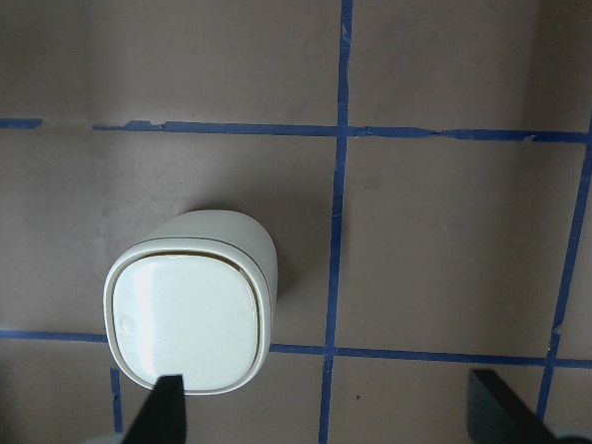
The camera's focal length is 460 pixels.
Are my fingertips within 0.28 meters of the lid @ (184, 308)? Yes or no? Answer: yes
